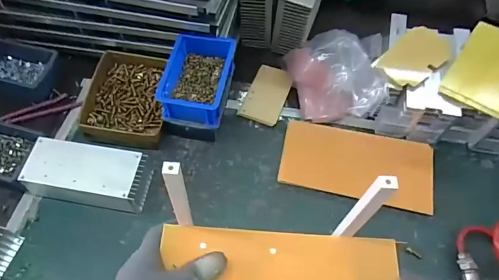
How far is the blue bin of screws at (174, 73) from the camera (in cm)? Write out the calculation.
Endpoints: (206, 37), (183, 125)
Physical size ~ 14.9 cm
Size in the image = sqrt((206 - 183)**2 + (125 - 37)**2) = 91 px
Focal length ~ 370 px
Distance = focal length * physical size / size in the image = 370 * 14.9 / 91 = 60.6 cm
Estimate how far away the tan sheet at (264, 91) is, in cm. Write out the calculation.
Endpoints: (277, 68), (255, 121)
Physical size ~ 10.4 cm
Size in the image = sqrt((277 - 255)**2 + (121 - 68)**2) = 57 px
Distance = focal length * physical size / size in the image = 370 * 10.4 / 57 = 67.5 cm
